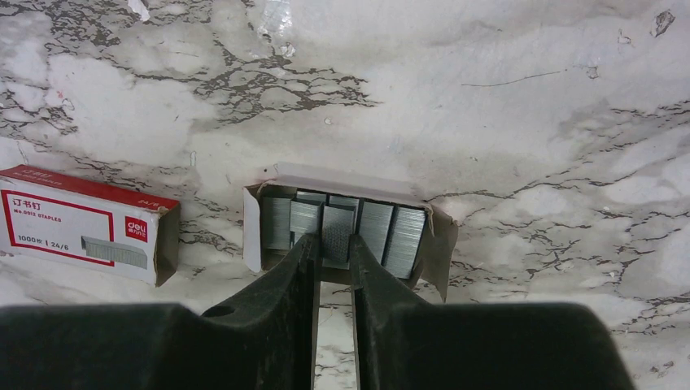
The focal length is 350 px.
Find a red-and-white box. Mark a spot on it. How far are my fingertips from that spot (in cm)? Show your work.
Where the fingertips would meet: at (334, 242), depth ≈ 14.9 cm
Red-and-white box: at (99, 227), depth ≈ 14.3 cm
Forward = object depth − fingertip depth = 14.3 − 14.9 = -0.6 cm
Right of the fingertips ≈ -9.6 cm
Down from the fingertips ≈ -0.7 cm
Distance = √(forward² + right² + down²) = √((-0.6)² + (-9.6)² + (-0.7)²) = 9.6 cm
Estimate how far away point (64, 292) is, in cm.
17.7
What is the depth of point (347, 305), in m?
0.17
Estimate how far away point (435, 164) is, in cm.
14.4
